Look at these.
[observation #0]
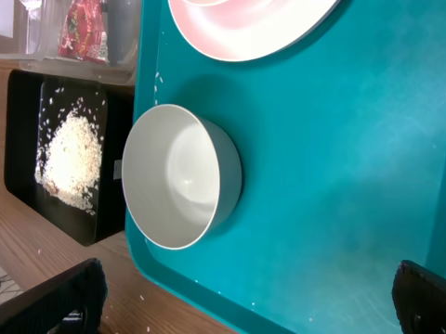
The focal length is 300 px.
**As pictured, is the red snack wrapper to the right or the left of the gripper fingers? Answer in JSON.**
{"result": "left"}

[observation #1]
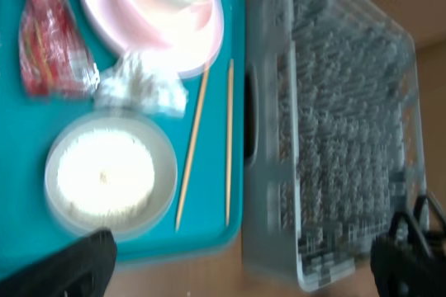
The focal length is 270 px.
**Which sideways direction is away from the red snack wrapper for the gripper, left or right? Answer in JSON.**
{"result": "right"}

